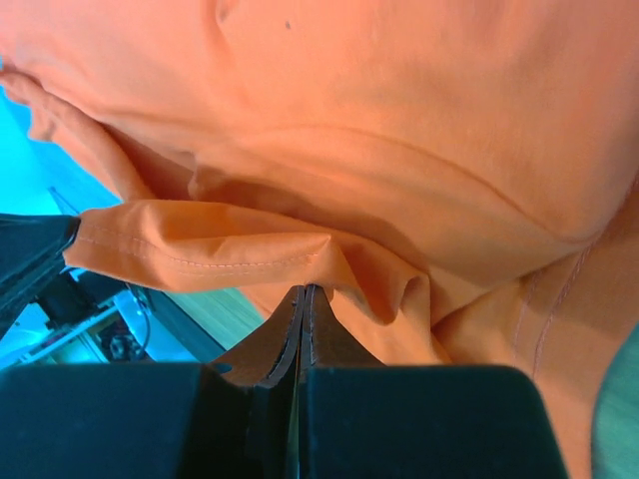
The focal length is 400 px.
What distance is the surface at (x=223, y=39) from the camera at, in mm? Return JSON.
Answer: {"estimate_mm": 154}
For this image, is the camera closer to the surface at (x=538, y=117) or not, when compared with the surface at (x=523, y=426)? Return JSON.
Answer: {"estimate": false}
What's the camera's distance to the surface at (x=314, y=115), in mm? Return JSON.
Answer: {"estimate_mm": 143}
In terms of distance from the camera, does the surface at (x=173, y=34) exceed the surface at (x=36, y=370)? Return JSON.
Answer: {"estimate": true}
